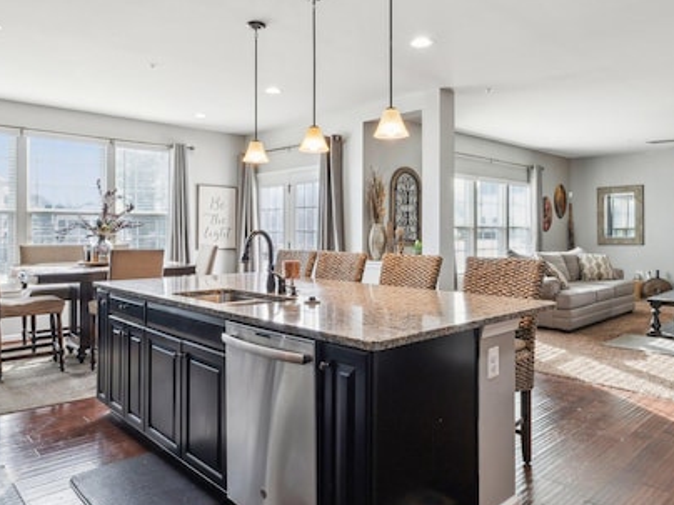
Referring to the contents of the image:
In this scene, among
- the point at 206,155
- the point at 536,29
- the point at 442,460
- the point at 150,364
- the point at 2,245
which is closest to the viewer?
the point at 442,460

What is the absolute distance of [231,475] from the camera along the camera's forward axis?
7.50 ft

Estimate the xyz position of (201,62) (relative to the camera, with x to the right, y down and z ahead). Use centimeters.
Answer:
(-111, -156, 440)

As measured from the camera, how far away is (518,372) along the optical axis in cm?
262

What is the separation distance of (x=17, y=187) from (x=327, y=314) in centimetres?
510

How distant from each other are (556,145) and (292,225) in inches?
182

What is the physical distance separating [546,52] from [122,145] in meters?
4.92

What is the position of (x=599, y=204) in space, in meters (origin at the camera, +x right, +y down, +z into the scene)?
(4.85, -0.90, 9.75)

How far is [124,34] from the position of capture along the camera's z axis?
3.77 m

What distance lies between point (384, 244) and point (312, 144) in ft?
8.69

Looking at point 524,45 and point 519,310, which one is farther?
point 524,45

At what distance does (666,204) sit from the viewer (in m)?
8.86

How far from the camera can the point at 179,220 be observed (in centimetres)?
691

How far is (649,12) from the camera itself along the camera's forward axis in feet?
10.8

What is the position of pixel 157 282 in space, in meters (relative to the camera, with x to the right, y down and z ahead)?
(-1.14, 0.19, 3.47)

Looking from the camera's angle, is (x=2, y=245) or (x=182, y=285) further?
(x=2, y=245)

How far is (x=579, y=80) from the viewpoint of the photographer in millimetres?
4859

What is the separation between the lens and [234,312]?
224cm

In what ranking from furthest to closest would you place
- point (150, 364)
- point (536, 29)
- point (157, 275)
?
point (157, 275) → point (536, 29) → point (150, 364)

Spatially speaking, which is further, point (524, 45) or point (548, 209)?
point (548, 209)

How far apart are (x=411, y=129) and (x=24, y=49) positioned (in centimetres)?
416

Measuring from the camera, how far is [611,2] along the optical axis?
3166mm

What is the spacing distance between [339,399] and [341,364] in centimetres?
12
